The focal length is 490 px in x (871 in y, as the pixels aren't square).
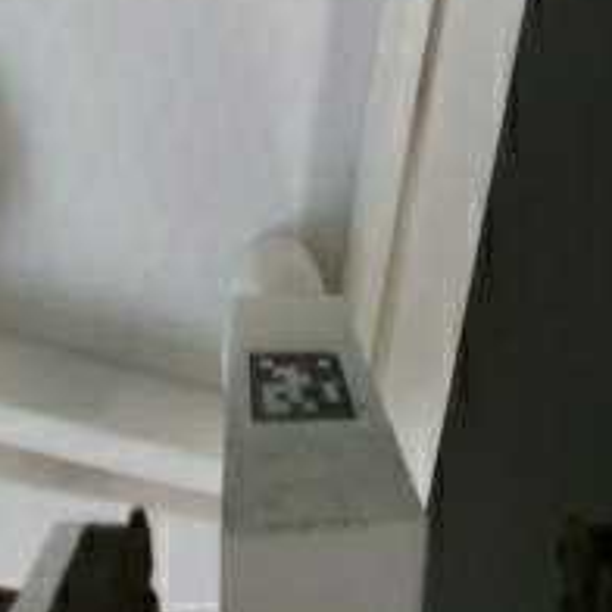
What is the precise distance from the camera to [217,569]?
160 mm

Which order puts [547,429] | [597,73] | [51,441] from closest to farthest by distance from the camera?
[51,441], [597,73], [547,429]

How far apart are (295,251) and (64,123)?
7.3 cm

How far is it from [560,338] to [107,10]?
17.1cm

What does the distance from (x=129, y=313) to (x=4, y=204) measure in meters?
0.040

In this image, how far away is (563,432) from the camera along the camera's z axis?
0.196m

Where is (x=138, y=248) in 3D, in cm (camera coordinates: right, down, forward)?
(-5.4, -1.1, 16.1)

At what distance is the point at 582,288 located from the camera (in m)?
0.184

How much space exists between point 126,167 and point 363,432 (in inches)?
3.95

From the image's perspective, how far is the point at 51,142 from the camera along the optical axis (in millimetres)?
152

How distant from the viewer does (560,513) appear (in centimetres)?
20.5

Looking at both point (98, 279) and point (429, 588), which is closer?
point (98, 279)

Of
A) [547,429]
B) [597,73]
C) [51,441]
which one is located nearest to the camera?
[51,441]

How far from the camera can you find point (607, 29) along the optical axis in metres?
0.165

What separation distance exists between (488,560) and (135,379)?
0.477 ft

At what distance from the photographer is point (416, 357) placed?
0.488 feet

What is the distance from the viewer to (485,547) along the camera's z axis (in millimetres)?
203

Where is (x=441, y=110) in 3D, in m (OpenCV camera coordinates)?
(0.037, -0.030, 0.134)

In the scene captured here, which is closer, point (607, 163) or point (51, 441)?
point (51, 441)

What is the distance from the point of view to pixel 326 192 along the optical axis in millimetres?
165

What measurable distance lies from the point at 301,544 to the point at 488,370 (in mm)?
134

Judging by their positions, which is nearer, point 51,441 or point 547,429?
point 51,441

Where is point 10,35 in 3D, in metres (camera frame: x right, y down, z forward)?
(-0.085, -0.044, 0.145)
